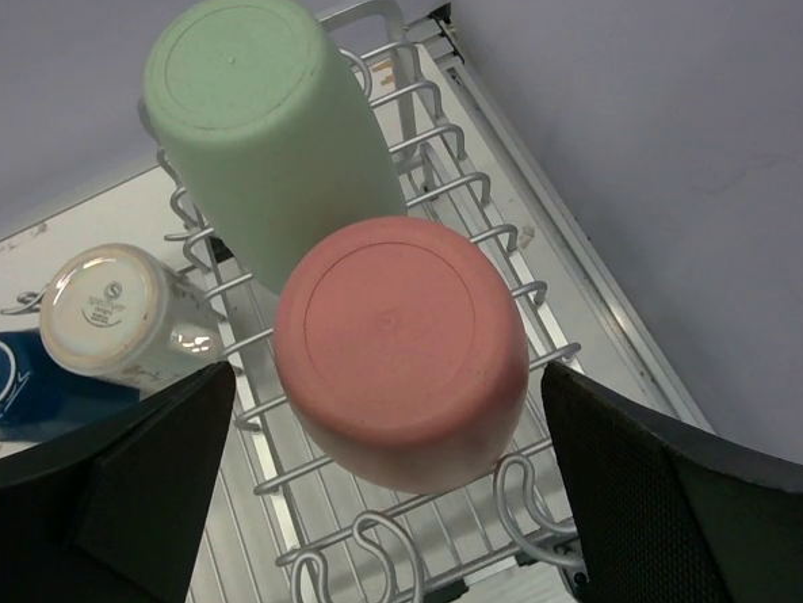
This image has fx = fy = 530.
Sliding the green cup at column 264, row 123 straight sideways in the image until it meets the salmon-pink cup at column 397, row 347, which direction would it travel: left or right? Right.
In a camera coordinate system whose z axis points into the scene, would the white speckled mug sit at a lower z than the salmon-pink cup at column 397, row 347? No.
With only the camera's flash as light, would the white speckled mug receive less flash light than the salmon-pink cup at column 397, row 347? Yes.
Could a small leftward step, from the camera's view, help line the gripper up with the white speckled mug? Yes.
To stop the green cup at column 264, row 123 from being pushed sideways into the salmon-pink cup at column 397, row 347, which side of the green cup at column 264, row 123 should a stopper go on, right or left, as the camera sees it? Right.
